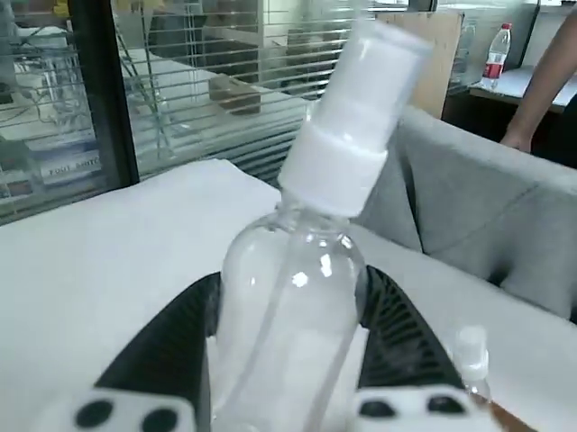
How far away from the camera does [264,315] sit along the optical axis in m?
0.12

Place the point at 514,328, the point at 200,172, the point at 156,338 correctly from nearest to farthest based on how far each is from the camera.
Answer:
1. the point at 156,338
2. the point at 514,328
3. the point at 200,172

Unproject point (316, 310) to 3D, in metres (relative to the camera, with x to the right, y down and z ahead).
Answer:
(0.006, 0.027, 0.118)

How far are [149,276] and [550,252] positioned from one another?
458 millimetres

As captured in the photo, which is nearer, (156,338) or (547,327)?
(156,338)

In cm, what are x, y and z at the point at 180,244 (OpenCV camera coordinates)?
(-16.1, 3.9, 56.1)

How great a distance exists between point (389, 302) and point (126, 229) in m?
0.55

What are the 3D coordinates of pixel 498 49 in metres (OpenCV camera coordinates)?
(0.639, -0.533, 1.298)

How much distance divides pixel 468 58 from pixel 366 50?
54.91 inches

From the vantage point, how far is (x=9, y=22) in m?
0.56

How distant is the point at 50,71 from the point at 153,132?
0.18 meters

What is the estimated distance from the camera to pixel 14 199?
0.66 metres

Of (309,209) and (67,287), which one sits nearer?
(309,209)

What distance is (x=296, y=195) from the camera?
10.7cm

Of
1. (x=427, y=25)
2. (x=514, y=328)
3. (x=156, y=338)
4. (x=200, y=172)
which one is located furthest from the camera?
(x=427, y=25)

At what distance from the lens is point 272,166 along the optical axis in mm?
929

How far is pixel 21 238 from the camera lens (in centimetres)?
56.7

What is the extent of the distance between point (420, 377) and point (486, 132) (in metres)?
1.48

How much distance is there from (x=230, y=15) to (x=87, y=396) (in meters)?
0.79

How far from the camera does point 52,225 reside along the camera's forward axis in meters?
0.59

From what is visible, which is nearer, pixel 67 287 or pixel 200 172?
pixel 67 287

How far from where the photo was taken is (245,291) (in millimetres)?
118

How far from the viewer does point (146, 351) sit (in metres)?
0.09
